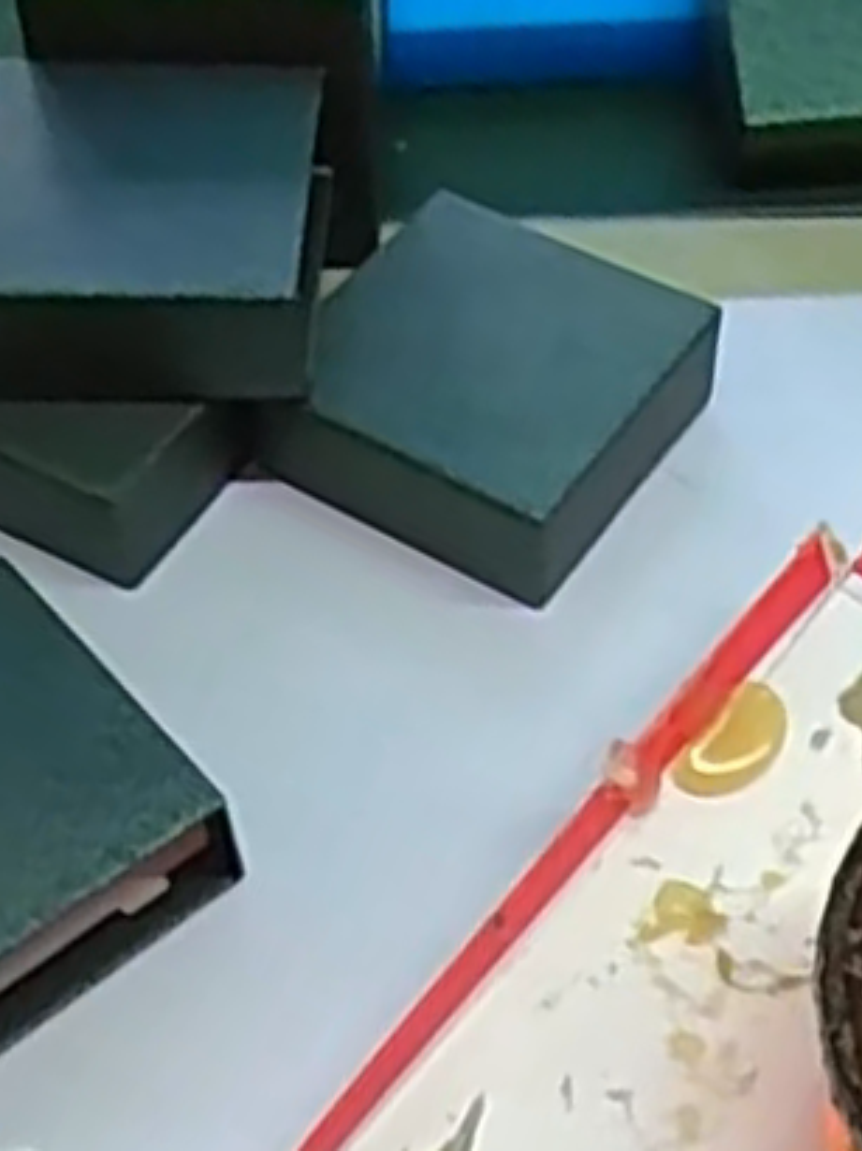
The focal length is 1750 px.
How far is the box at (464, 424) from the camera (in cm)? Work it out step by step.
Edge pixels: (324, 300), (654, 469)
Physical span ≈ 9.9 cm
Span in pixels = √((654 − 324)² + (469 − 300)²) = 371 px
Distance = focal length × physical span / span in pixels = 1750 × 9.9 / 371 = 46.7 cm
